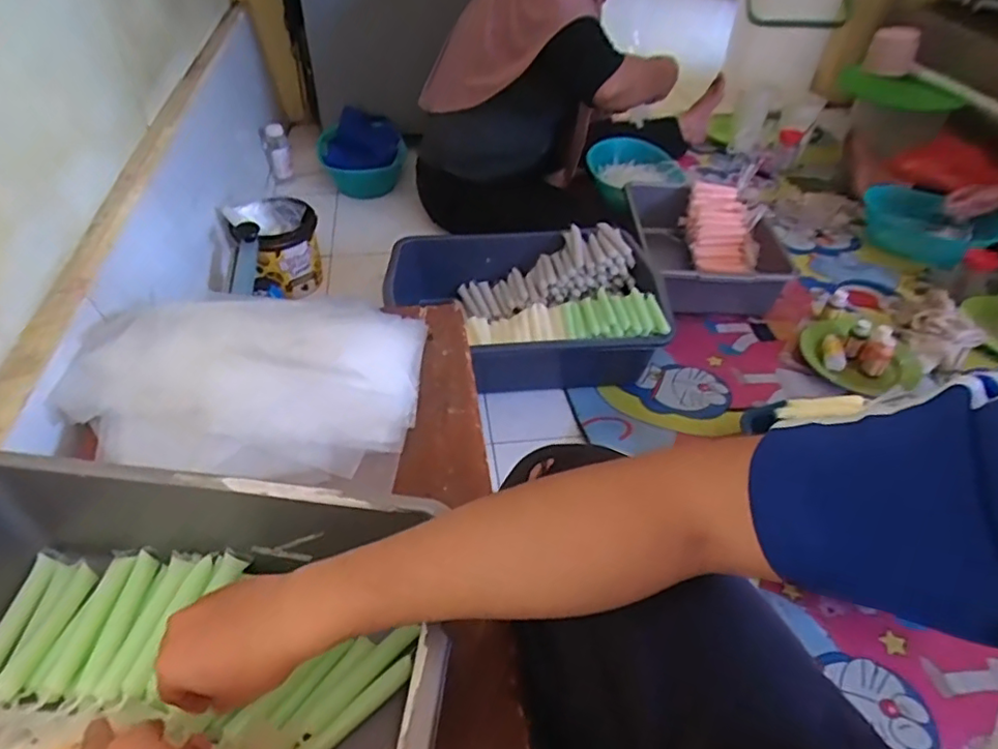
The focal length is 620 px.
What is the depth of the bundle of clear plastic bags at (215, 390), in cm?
70.6
